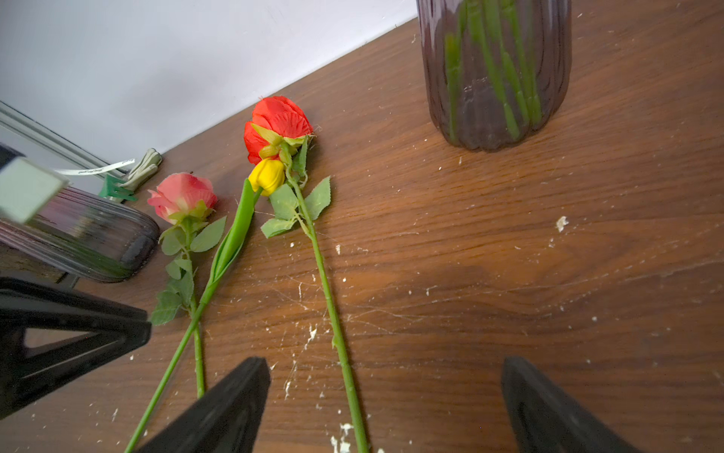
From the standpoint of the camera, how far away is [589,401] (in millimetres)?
118

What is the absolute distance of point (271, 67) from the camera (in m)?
0.476

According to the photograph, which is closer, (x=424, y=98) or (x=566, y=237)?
(x=566, y=237)

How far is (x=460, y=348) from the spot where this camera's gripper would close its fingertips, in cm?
7.9

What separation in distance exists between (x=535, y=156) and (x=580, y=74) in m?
0.087

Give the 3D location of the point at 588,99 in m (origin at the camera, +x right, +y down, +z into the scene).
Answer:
(0.169, -0.092, 0.196)

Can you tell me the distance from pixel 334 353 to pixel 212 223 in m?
0.261

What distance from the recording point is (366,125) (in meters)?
0.307

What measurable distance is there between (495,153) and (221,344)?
0.948ft

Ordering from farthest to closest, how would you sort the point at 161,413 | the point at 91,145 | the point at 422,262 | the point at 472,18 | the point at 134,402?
the point at 91,145 > the point at 134,402 > the point at 161,413 > the point at 422,262 > the point at 472,18

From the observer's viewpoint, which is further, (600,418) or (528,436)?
(600,418)

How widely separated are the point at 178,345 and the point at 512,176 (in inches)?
13.69

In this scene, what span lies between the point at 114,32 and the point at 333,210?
0.530 metres

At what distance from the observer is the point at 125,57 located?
1.539ft

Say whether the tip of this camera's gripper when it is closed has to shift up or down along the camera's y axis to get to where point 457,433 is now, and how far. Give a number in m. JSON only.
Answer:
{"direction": "down", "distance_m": 0.050}

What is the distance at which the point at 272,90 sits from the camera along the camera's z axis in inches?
20.06

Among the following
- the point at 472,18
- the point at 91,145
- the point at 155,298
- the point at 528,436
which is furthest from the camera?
the point at 91,145

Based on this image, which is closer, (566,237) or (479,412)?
(479,412)

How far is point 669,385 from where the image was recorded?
4.33 inches

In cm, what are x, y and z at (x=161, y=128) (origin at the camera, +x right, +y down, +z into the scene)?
(-48.8, -21.4, 59.2)

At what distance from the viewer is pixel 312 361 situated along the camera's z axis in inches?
7.40

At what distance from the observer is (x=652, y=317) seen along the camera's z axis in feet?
0.401

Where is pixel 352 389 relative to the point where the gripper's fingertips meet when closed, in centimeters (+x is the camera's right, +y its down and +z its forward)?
(-1.2, 4.8, 6.9)

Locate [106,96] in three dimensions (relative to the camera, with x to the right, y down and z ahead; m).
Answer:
(-0.552, -0.254, 0.531)

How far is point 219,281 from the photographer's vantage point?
0.275 m

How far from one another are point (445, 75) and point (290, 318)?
0.213 m

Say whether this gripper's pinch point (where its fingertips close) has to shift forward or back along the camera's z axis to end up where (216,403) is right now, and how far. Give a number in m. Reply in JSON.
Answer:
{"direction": "back", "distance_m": 0.023}
